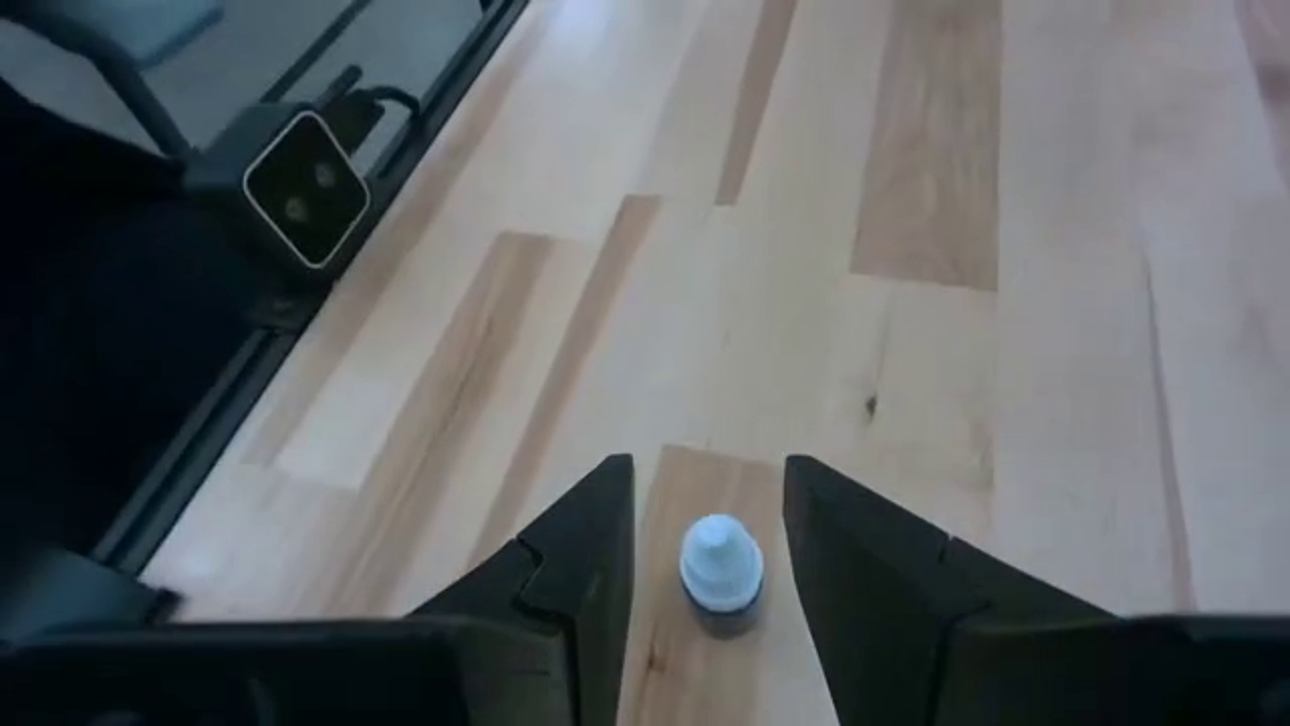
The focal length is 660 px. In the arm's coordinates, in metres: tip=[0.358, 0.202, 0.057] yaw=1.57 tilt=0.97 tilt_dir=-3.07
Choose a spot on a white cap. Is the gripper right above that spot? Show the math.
White cap: at (720, 569)
Where the gripper would land: (714, 538)
Offset right in the image ≈ 0.001 m
Offset up in the image ≈ -0.005 m
Image right, in the arm's axes = (cos(yaw), sin(yaw)) = (cos(1.57), sin(1.57)) = (0.001, 1.000)
Image up, in the arm's axes = (-sin(yaw), cos(yaw)) = (-1.000, 0.001)
Move = offset right × image right + offset up × image up = 0.001 × (0.001, 1.000) + (-0.005) × (-1.000, 0.001) = (0.005, 0.001) m
Target = tip + move = (0.358, 0.202) + (0.005, 0.001) = (0.363, 0.203) m
Distance to move = √(0.005² + 0.001²) = 0.005 m
Lined up (within 0.02 m)? 0.005 < 0.02, so yes
